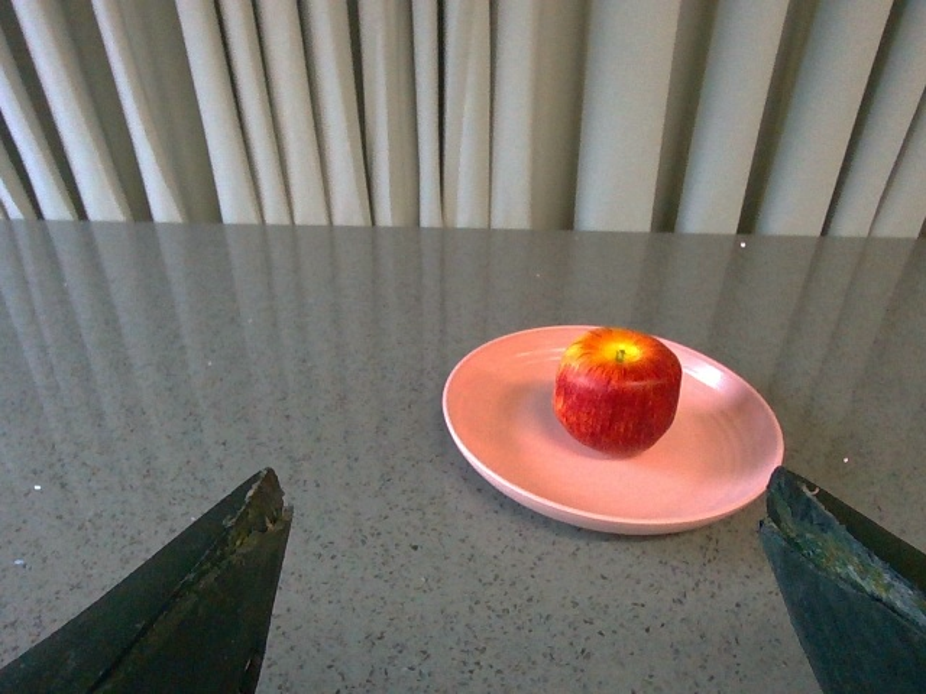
Hey, is the hand aimed at the apple to within about 50 millimetres?
A. Yes
B. No
B. No
How deep is the apple relative to the fingertips, in the gripper's pointing direction?
A. 180 millimetres
B. 330 millimetres
A. 180 millimetres
To grab the plate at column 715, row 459, do I steer left or right?
A. left
B. right
B. right
Tool tip moves 300 millimetres along its heading. Still short of the plate afterwards?
A. No
B. Yes
A. No
